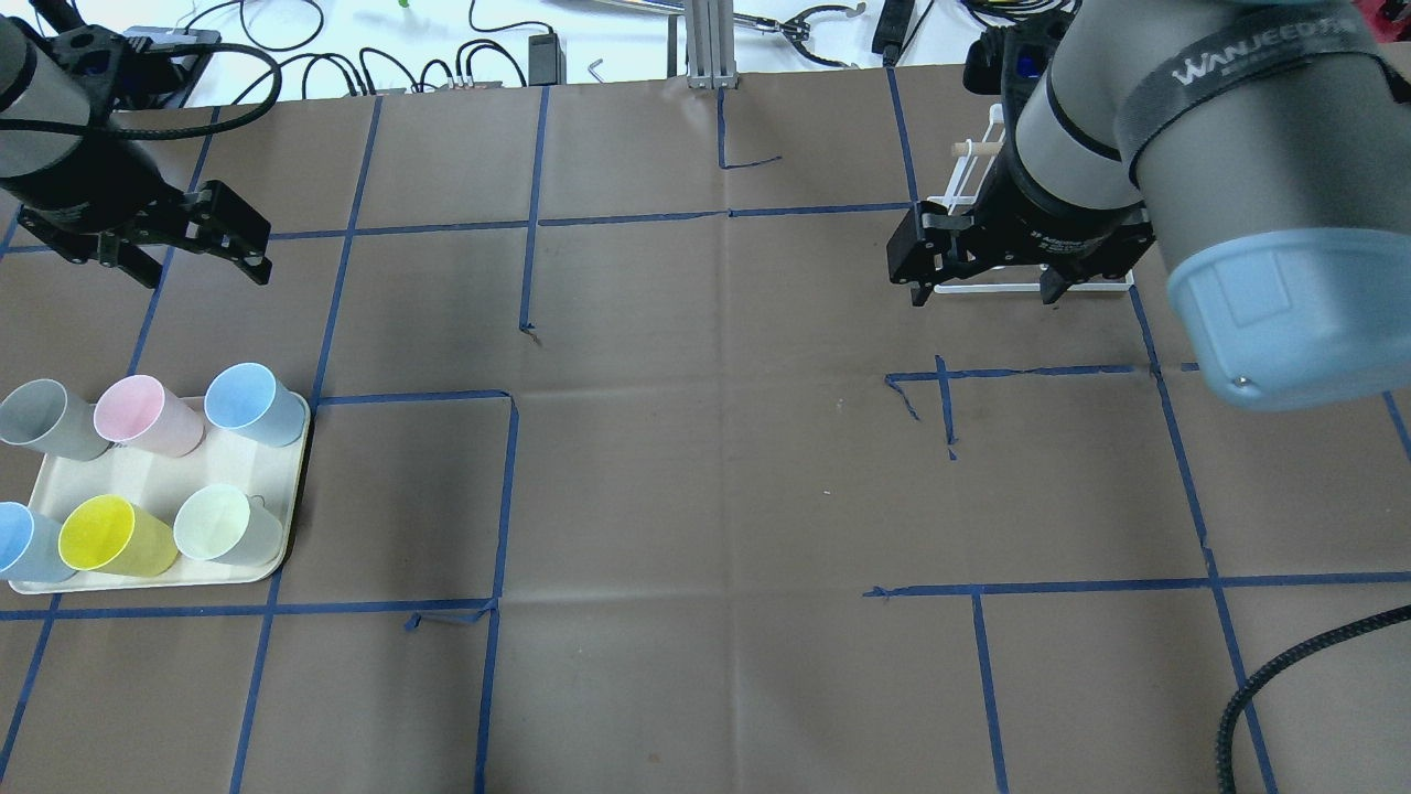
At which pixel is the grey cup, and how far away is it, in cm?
(69, 432), 84.4 cm
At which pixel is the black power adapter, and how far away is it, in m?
(547, 62), 1.203 m
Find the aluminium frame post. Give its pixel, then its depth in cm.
(712, 64), 103.2 cm
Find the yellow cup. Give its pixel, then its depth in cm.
(103, 533), 80.6 cm
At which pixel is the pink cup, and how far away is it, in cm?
(133, 411), 86.5 cm
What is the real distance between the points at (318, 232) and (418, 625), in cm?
54.0
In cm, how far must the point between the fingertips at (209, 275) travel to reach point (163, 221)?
9.2
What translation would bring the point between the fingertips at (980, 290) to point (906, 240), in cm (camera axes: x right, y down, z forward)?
-7.2, -2.0, -7.5
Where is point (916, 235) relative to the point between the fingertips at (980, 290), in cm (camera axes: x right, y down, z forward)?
-7.0, -2.0, -9.1
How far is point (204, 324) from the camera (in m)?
0.956
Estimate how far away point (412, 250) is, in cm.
98.7
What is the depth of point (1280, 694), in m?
0.722
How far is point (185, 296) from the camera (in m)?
0.982
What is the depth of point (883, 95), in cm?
104.6
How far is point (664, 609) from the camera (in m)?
0.783
